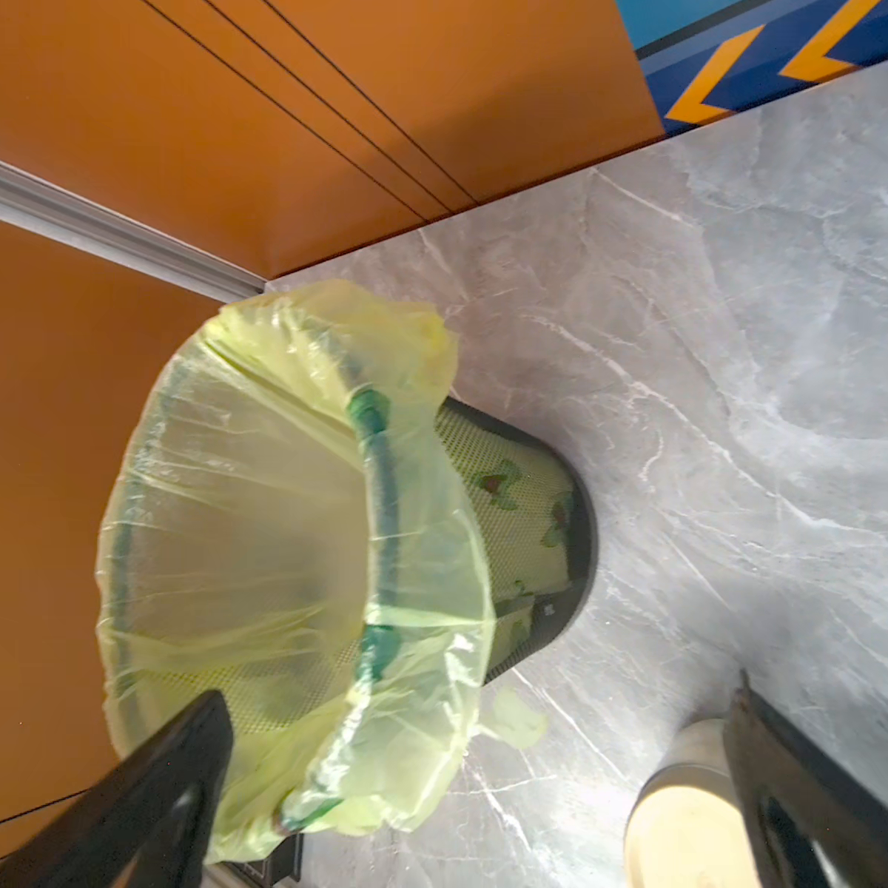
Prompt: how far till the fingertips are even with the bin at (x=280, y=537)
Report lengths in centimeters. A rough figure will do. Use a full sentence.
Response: To be level with the bin at (x=280, y=537), the gripper must still advance 23 centimeters.

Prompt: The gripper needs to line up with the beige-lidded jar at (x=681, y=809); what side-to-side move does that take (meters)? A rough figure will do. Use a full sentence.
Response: The side offset from the fingertips to the beige-lidded jar at (x=681, y=809) works out to 0.10 meters right.

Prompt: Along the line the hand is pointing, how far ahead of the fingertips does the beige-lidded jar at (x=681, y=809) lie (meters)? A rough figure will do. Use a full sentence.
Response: The gripper's remaining advance to be level with the beige-lidded jar at (x=681, y=809) is 0.09 meters.

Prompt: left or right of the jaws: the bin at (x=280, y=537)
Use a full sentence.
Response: To line up with the bin at (x=280, y=537), the gripper must shift left.

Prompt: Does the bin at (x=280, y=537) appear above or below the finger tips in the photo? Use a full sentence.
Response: In the photo, the bin at (x=280, y=537) is above the finger tips.

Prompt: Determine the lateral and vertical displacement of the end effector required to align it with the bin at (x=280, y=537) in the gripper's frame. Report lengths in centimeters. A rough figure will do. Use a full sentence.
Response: To center the bin at (x=280, y=537) on the tool axis, the gripper moves 15 centimeters left and 14 centimeters down.

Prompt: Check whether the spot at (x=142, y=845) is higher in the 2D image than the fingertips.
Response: No.

